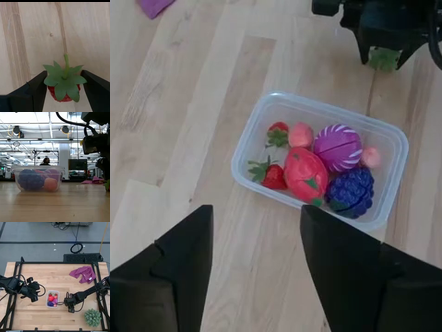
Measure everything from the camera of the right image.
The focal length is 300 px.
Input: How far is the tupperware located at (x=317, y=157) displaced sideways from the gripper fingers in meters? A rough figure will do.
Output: 0.08 metres to the right.
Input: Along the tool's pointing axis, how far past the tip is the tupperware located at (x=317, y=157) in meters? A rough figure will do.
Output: About 0.22 metres.
